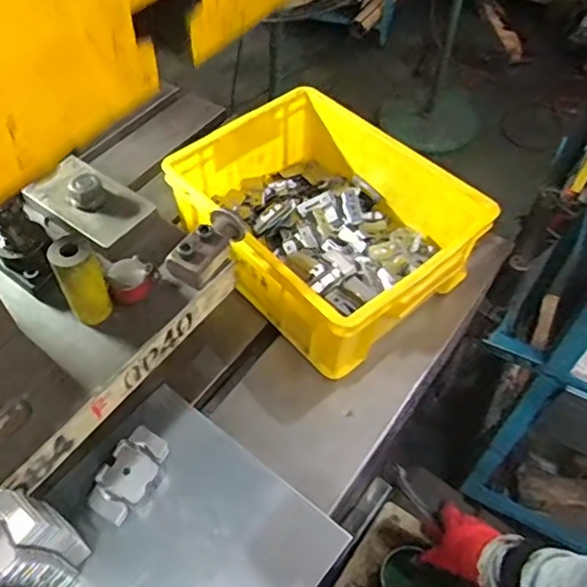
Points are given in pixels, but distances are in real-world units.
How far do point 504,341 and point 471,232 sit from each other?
16.34 inches

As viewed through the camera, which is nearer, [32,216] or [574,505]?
[32,216]

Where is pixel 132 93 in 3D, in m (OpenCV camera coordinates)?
(-0.067, -0.083, 0.227)

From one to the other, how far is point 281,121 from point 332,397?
40.2 cm

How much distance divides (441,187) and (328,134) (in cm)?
19.9

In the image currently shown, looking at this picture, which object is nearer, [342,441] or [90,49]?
[90,49]

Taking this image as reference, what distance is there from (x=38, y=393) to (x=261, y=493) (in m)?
0.252

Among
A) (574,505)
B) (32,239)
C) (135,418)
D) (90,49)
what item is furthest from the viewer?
(574,505)

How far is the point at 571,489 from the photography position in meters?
1.442

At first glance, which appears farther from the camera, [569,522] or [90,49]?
[569,522]

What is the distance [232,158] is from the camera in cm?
81.6

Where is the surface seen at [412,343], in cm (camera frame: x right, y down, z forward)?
(14.1, 6.0, 71.8)

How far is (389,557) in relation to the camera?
693 millimetres

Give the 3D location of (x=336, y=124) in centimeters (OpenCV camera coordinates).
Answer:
(5.6, -23.7, 79.6)

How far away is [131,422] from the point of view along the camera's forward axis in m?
0.624

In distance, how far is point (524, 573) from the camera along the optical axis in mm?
540

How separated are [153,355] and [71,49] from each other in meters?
0.421

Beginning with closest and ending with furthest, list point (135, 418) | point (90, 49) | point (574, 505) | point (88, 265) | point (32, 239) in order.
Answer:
point (90, 49) < point (88, 265) < point (32, 239) < point (135, 418) < point (574, 505)

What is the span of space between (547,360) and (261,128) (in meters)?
0.640

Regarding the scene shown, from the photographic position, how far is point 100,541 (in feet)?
1.858

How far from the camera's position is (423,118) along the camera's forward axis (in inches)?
106.20

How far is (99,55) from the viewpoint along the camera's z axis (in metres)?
0.202

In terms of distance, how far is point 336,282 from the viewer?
687mm
